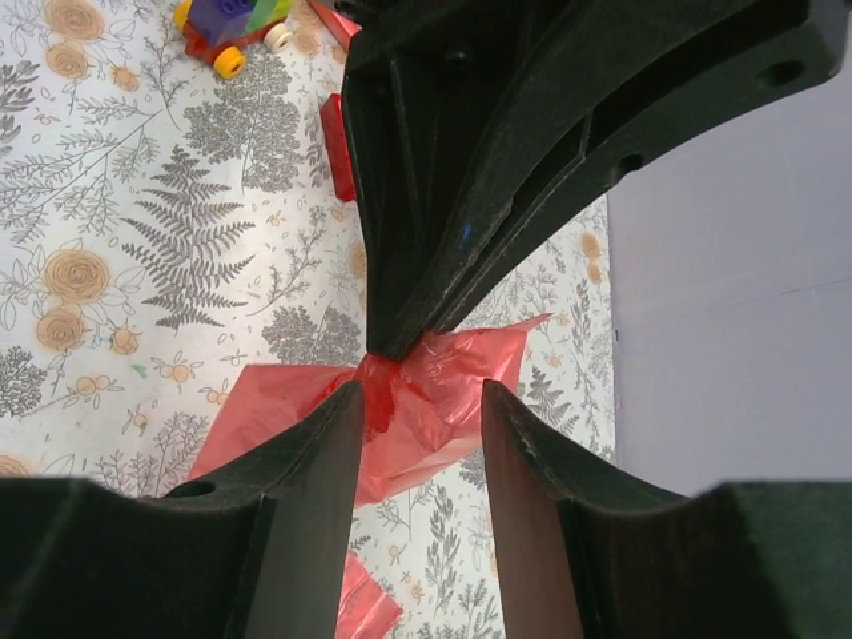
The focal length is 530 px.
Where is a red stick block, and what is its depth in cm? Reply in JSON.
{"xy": [329, 113], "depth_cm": 50.8}
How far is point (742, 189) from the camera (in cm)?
61.1
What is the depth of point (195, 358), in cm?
40.1
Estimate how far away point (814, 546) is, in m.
0.031
